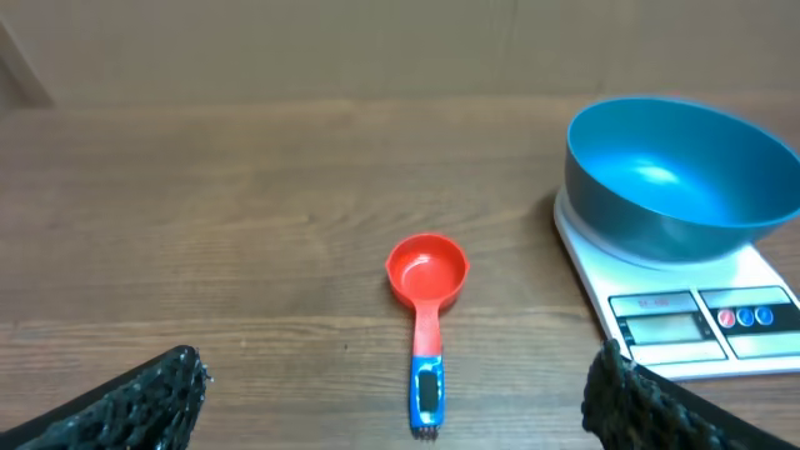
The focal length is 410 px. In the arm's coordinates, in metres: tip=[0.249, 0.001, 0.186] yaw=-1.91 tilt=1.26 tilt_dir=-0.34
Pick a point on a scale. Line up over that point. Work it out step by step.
Scale: at (701, 318)
Spot straight below the gripper: below the image
Offset right in the image ≈ 0.226 m
Offset up in the image ≈ 0.126 m
Image right, in the arm's axes = (cos(yaw), sin(yaw)) = (cos(-1.91), sin(-1.91)) = (-0.333, -0.943)
Image up, in the arm's axes = (-sin(yaw), cos(yaw)) = (0.943, -0.333)
Move = offset right · image right + offset up · image up = 0.226 · (-0.333, -0.943) + 0.126 · (0.943, -0.333) = (0.044, -0.255) m
New position = tip + move = (0.249, 0.001) + (0.044, -0.255) = (0.293, -0.254) m
Length of the move = √(0.044² + (-0.255)²) = 0.259 m
Lined up before moving (within 0.02 m)? 0.259 ≥ 0.02, so no
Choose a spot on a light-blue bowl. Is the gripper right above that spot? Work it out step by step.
Light-blue bowl: at (684, 176)
Spot straight below the gripper: below the image
Offset right in the image ≈ 0.264 m
Offset up in the image ≈ 0.260 m
Image right, in the arm's axes = (cos(yaw), sin(yaw)) = (cos(-1.91), sin(-1.91)) = (-0.333, -0.943)
Image up, in the arm's axes = (-sin(yaw), cos(yaw)) = (0.943, -0.333)
Move = offset right · image right + offset up · image up = 0.264 · (-0.333, -0.943) + 0.260 · (0.943, -0.333) = (0.157, -0.336) m
New position = tip + move = (0.249, 0.001) + (0.157, -0.336) = (0.406, -0.335) m
Length of the move = √(0.157² + (-0.336)²) = 0.371 m
Lined up (within 0.02 m)? 0.371 ≥ 0.02, so no
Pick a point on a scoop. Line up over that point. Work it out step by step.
Scoop: at (426, 263)
Spot straight below the gripper: below the image
Offset right in the image ≈ 0.021 m
Offset up in the image ≈ 0.186 m
Image right, in the arm's axes = (cos(yaw), sin(yaw)) = (cos(-1.91), sin(-1.91)) = (-0.333, -0.943)
Image up, in the arm's axes = (-sin(yaw), cos(yaw)) = (0.943, -0.333)
Move = offset right · image right + offset up · image up = 0.021 · (-0.333, -0.943) + 0.186 · (0.943, -0.333) = (0.168, -0.082) m
New position = tip + move = (0.249, 0.001) + (0.168, -0.082) = (0.417, -0.081) m
Length of the move = √(0.168² + (-0.082)²) = 0.187 m
Lined up before moving (within 0.02 m)? 0.187 ≥ 0.02, so no
